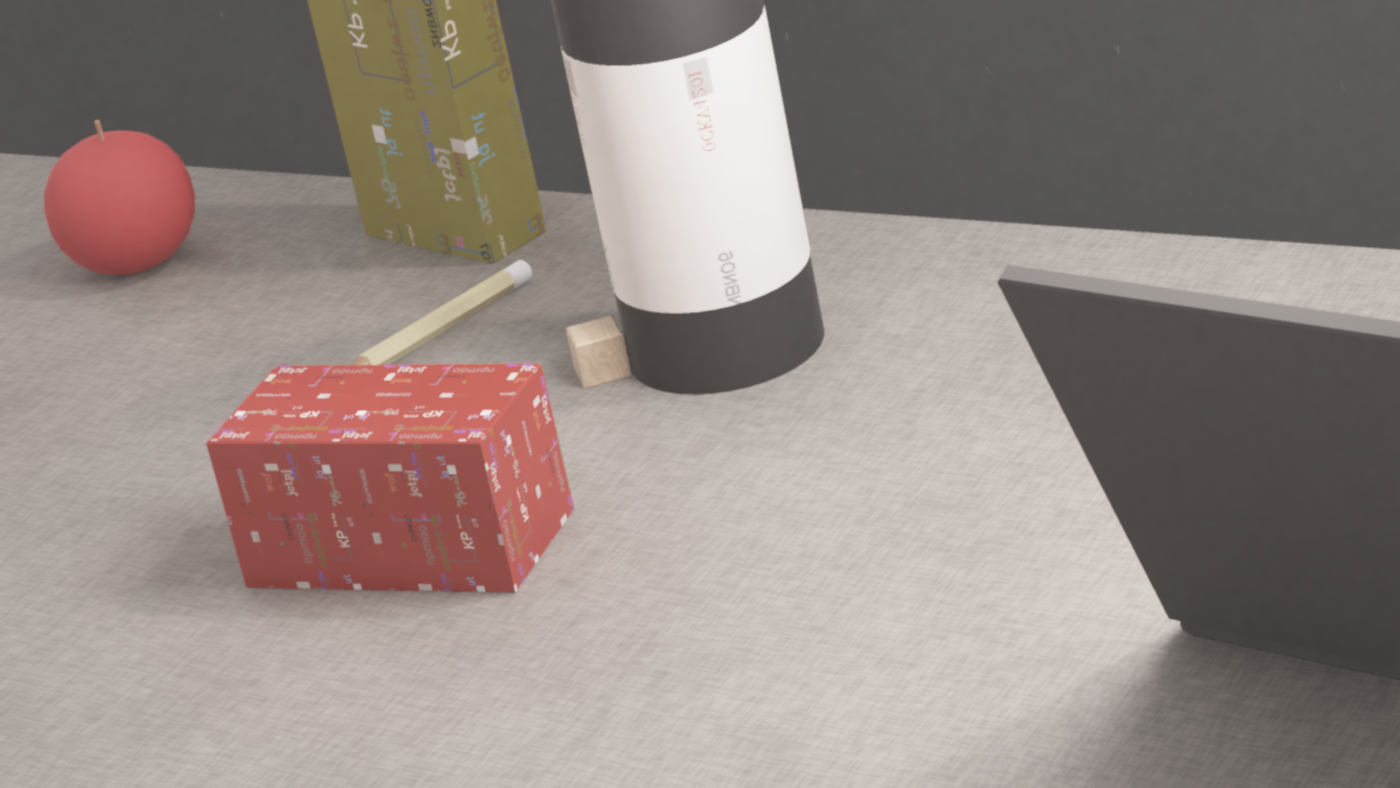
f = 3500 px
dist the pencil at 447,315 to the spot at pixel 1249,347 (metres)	0.60
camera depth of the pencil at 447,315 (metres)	1.62
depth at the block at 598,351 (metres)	1.54
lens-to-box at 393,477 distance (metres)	1.38
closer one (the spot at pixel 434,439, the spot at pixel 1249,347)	spot at pixel 1249,347
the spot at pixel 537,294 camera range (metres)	1.65
